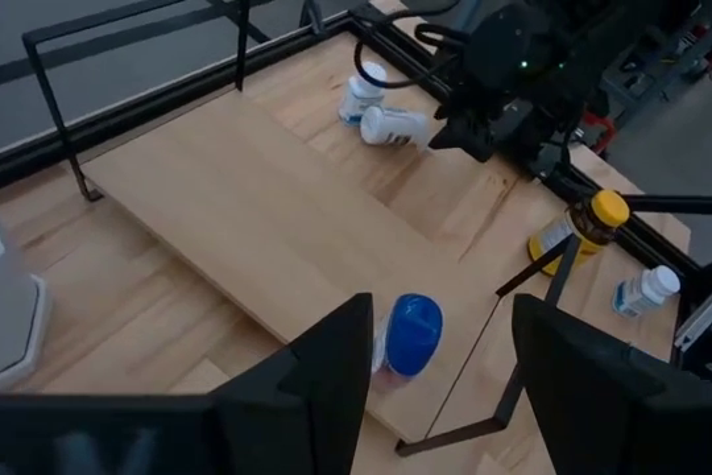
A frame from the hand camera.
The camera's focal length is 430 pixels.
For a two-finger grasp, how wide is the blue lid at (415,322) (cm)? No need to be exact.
Somewhere near 4 centimetres.

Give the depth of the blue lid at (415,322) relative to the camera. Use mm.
Looks like 333 millimetres.

